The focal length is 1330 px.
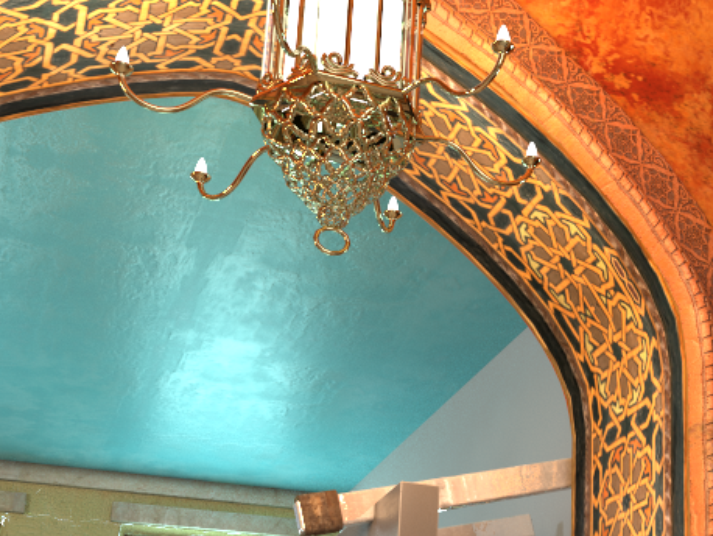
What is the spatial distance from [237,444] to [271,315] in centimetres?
285

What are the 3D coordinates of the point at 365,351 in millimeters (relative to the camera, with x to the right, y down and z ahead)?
(61, 575, 9294)

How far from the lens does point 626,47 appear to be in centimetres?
568

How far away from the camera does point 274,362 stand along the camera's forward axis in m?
9.58

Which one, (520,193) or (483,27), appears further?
(520,193)

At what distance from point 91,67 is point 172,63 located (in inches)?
13.2

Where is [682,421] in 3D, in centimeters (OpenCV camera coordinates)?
(129, 60, 514)

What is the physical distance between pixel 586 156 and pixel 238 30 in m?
1.57

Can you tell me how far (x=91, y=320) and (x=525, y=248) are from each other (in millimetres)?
3892

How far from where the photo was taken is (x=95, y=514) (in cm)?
1212

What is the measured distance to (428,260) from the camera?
26.0 feet

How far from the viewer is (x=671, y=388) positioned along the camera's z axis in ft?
17.4

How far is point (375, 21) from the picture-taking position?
4006 millimetres

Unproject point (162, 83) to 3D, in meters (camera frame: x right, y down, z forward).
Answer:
(-0.82, -0.77, 6.19)

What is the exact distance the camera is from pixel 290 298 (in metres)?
8.55

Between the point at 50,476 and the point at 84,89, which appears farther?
the point at 50,476

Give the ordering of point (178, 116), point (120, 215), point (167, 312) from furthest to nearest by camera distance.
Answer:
1. point (167, 312)
2. point (120, 215)
3. point (178, 116)

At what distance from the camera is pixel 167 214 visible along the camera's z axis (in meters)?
7.62

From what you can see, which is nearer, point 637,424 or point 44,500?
point 637,424

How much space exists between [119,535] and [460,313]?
4886mm

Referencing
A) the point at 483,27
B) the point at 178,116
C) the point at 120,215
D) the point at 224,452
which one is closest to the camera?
the point at 483,27

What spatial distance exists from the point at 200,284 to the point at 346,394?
2.06 m

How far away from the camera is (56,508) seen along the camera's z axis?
12.1 meters
